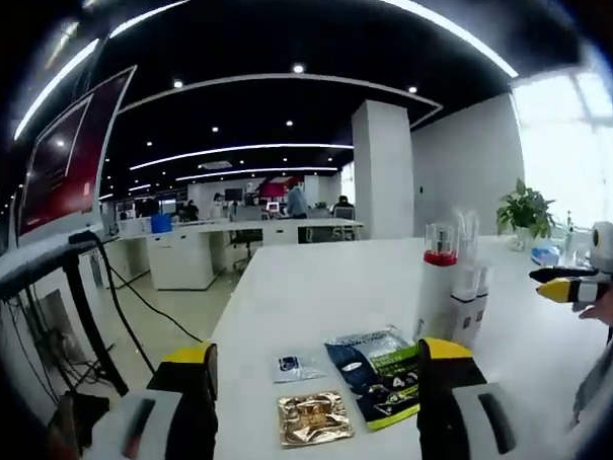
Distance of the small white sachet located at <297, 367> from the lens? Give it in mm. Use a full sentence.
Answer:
Looking through the camera, the small white sachet located at <297, 367> is about 211 mm away.
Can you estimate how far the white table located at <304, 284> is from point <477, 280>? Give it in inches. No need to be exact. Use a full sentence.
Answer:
The Euclidean distance from point <477, 280> to the white table located at <304, 284> measures 15 in.
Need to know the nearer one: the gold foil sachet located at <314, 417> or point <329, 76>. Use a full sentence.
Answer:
Looking at the gold foil sachet located at <314, 417> and point <329, 76>, what sits nearer the lens is the gold foil sachet located at <314, 417>.
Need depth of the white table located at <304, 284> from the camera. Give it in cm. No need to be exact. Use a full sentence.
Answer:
From where the picture was taken, the white table located at <304, 284> is about 49 cm away.
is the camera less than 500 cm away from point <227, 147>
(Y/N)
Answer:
Y
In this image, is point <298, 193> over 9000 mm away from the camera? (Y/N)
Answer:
N
